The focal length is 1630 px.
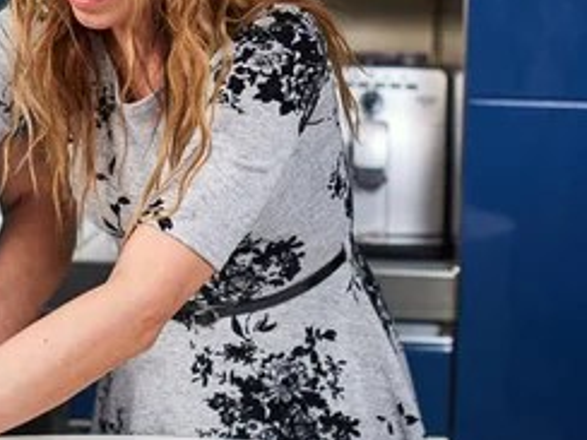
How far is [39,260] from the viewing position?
1.75 metres

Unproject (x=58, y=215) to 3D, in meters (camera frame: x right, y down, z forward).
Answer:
(-0.25, 0.00, 1.70)

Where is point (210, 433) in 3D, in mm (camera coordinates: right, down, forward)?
(-81, 207, 1598)

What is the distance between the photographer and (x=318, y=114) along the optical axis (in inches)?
59.0

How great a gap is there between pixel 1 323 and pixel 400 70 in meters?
1.33

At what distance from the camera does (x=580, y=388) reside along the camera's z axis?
276 centimetres

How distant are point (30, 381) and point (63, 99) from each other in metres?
0.38

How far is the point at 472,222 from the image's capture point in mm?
2750

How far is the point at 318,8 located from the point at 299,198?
0.18m

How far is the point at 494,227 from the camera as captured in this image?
2748 millimetres

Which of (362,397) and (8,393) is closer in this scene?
(8,393)

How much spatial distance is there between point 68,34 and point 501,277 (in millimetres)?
1374

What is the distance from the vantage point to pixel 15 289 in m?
1.72

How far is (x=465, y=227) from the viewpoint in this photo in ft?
9.03

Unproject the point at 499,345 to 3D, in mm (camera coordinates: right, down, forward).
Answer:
(336, 204, 2757)

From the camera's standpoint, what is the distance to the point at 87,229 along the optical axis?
2.94 metres

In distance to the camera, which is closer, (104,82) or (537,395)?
(104,82)

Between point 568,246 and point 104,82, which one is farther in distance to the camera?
point 568,246

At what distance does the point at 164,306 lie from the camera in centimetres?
133

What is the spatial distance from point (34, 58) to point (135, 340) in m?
0.33

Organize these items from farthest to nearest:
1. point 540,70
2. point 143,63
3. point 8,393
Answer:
point 540,70 > point 143,63 > point 8,393

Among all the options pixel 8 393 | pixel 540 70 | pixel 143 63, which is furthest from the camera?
pixel 540 70

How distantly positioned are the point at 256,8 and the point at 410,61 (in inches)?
59.4
